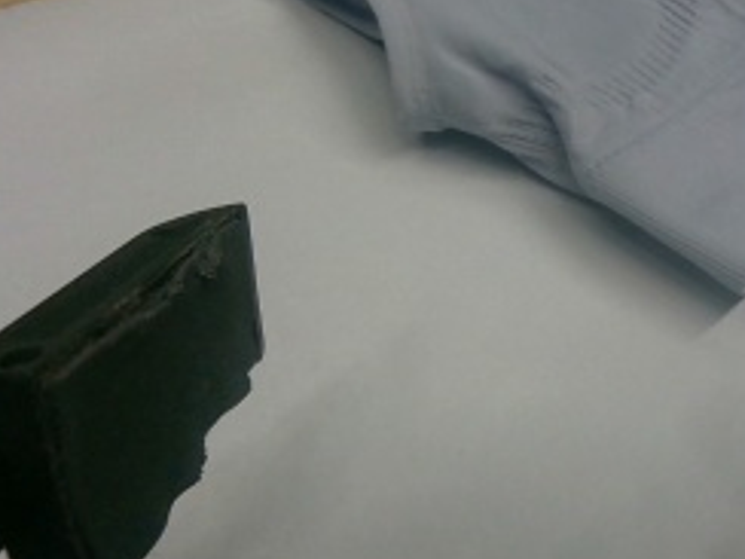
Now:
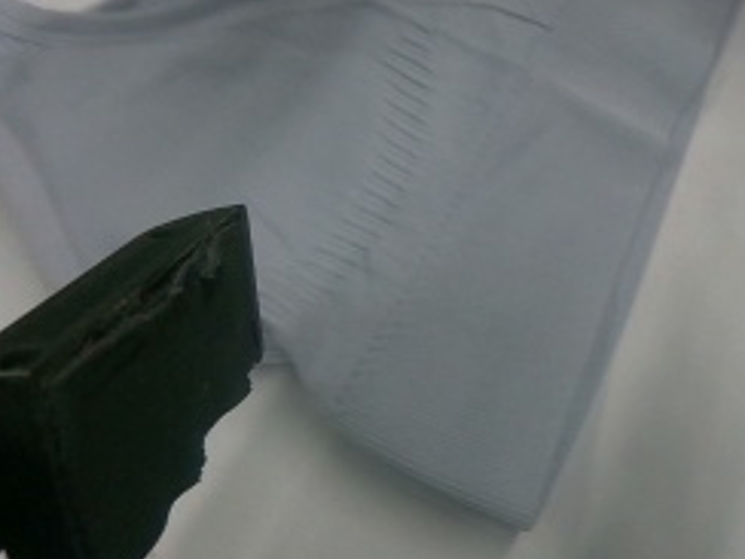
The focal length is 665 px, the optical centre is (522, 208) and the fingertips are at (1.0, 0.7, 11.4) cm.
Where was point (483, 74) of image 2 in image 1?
[738, 27]
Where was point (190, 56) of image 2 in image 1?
out of view
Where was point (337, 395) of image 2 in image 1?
[597, 163]
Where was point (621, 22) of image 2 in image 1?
out of view
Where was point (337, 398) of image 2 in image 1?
[597, 163]
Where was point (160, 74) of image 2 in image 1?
out of view
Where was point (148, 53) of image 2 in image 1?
out of view
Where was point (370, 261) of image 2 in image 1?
[633, 103]
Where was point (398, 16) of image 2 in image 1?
out of view
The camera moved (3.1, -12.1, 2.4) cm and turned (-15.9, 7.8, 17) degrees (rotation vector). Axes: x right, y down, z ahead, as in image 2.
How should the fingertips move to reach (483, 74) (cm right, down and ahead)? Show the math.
In image 1: (738, 27)
Lens distortion: small
With the camera's turn undone = (738, 27) rotated by (15.9, -7.8, -17) degrees = (568, -232)
Shift in y = -232 - 74 = -306 px
Pixels from centre = -232 - 208 = -440 px
Depth = (focal length * move down - pixels from centre * move ahead) / shift = (665 * (-12.1) - (-440) * 2.4) / (-306) = (-8046.5 - (-1056)) / (-306) = -6990.5 / (-306) = 22.8 cm
Right of the camera = (x - centre x) * depth / focal length = (483 - 522) * 22.8 / 665 = -1.3 cm
Down from the camera = (y - centre y) * depth / focal length = (74 - 208) * 22.8 / 665 = -4.6 cm
From the fingertips = (right, down, depth) - fingertips = (-1.3, -4.6, 22.8) - (1.0, 0.7, 11.4) = (-2.3, -5.3, 11.4) cm
Between the fingers? no
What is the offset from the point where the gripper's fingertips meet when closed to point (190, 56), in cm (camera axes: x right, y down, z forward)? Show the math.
In image 1: out of view, so can't triangulate
Depth by eye: about 22.7 cm
Right of the camera = (x - centre x) * depth / focal length = (190 - 522) * 22.7 / 665 = -11.3 cm
Down from the camera = (y - centre y) * depth / focal length = (56 - 208) * 22.7 / 665 = -5.2 cm
From the fingertips = (right, down, depth) - fingertips = (-11.3, -5.2, 22.7) - (1.0, 0.7, 11.4) = (-12.3, -5.9, 11.3) cm
Between the fingers? no
